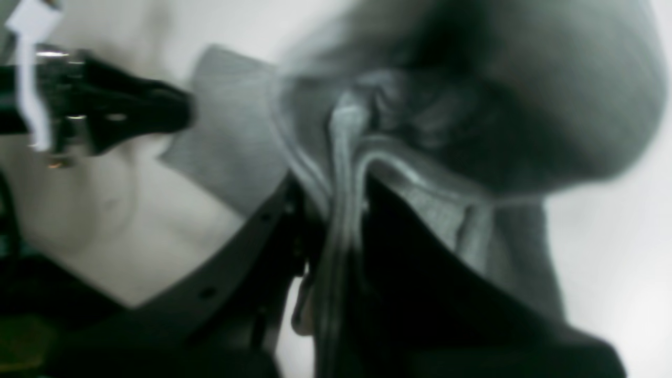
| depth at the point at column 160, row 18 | 299 mm |
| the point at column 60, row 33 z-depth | 341 mm |
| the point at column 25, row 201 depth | 330 mm |
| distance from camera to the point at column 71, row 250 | 306 mm |
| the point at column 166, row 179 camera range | 272 mm |
